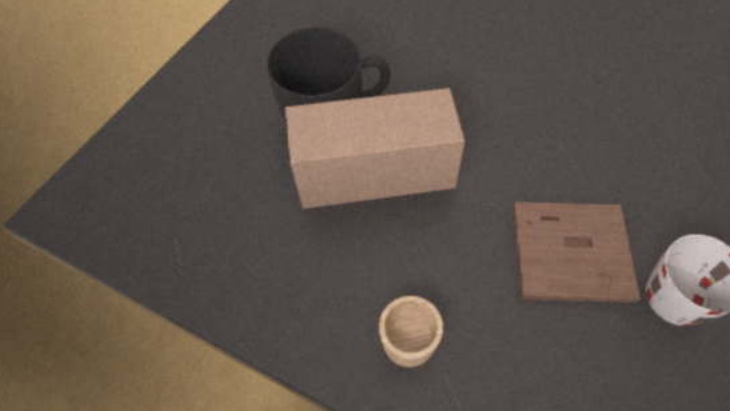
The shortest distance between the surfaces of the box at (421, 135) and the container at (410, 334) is 11.5cm.
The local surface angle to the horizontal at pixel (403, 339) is 0°.
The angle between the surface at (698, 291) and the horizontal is 1°.
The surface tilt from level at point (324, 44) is 89°.
